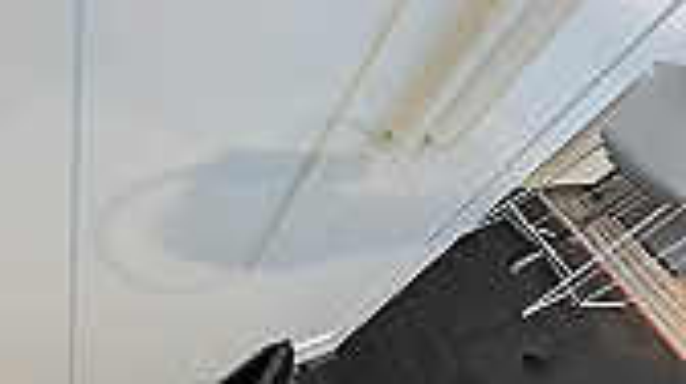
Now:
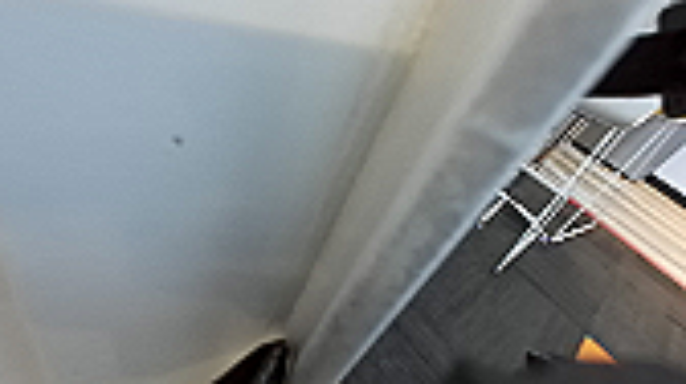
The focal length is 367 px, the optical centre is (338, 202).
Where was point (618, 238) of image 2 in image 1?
[649, 324]
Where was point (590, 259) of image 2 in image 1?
[615, 333]
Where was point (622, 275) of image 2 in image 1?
[645, 358]
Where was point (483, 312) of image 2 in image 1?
[502, 348]
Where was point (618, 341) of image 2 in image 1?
out of view
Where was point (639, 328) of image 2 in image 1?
out of view
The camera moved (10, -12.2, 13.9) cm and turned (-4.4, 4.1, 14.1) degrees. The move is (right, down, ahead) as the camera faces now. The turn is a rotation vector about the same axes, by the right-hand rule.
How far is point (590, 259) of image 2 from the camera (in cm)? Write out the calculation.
Same point in image 1: (615, 333)
Lens distortion: small
With the camera's turn undone = (615, 333) rotated by (4.4, -4.1, -14.1) degrees = (590, 234)
Shift in y = 234 - 259 = -25 px
Pixels from centre = 234 - 202 = 32 px
Depth = (focal length · move down - pixels from centre · move ahead) / shift = (367 · (-12.2) - 32 · 13.9) / (-25) = (-4477.4 - 444.8) / (-25) = -4922.2 / (-25) = 196.9 cm
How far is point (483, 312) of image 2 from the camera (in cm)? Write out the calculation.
Same point in image 1: (502, 348)
Lens distortion: small
With the camera's turn undone = (502, 348) rotated by (4.4, -4.1, -14.1) degrees = (494, 274)
Shift in y = 274 - 312 = -38 px
Pixels from centre = 274 - 202 = 72 px
Depth = (focal length · move down - pixels from centre · move ahead) / shift = (367 · (-12.2) - 72 · 13.9) / (-38) = (-4477.4 - 1000.8) / (-38) = -5478.2 / (-38) = 144.2 cm
